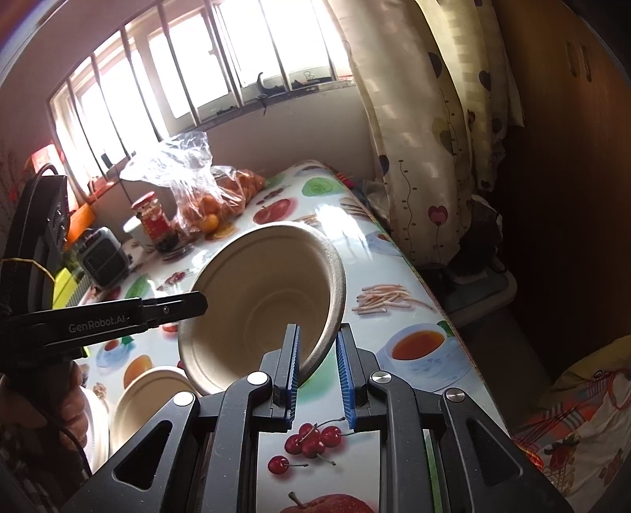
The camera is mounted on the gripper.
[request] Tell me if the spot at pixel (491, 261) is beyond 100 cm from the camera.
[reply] no
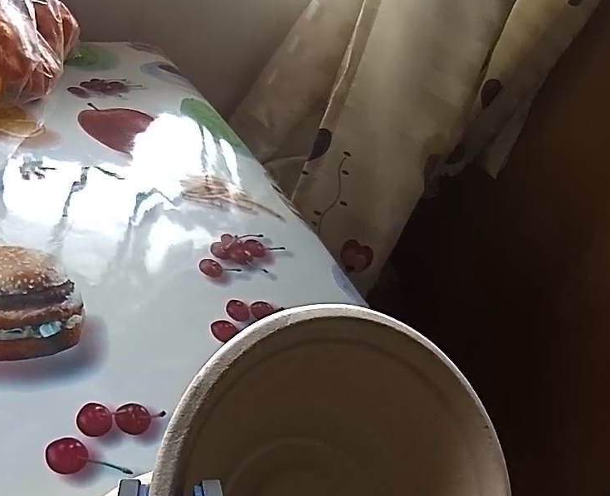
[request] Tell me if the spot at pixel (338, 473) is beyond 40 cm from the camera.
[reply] no
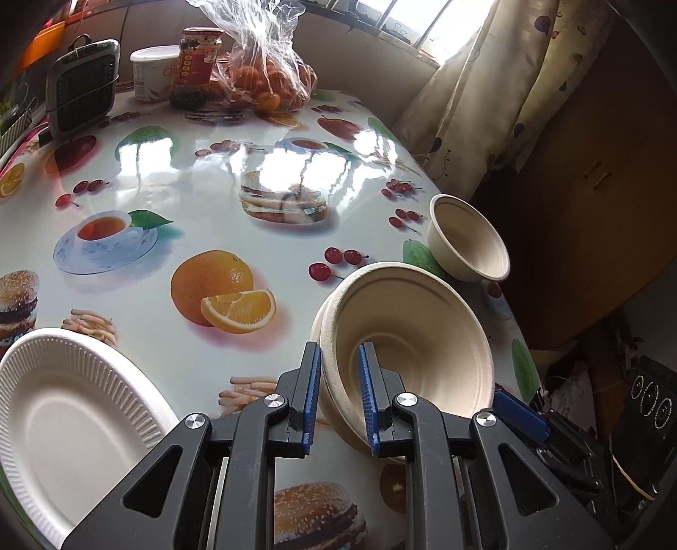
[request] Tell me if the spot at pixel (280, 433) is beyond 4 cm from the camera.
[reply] yes
